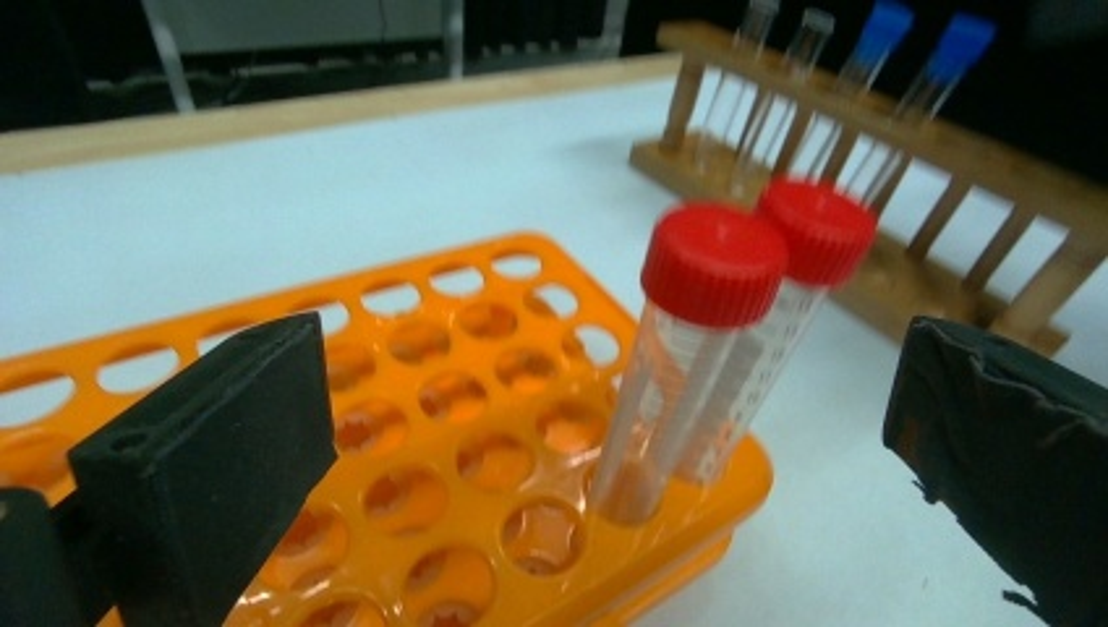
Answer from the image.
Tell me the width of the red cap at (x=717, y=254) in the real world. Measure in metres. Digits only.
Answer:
0.020
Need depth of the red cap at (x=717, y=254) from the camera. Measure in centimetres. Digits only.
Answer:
8.3
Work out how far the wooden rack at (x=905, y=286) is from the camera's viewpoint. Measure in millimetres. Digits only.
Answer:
278
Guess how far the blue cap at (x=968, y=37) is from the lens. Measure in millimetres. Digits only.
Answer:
219
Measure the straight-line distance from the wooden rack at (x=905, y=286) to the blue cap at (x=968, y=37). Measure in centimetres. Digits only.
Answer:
11.1
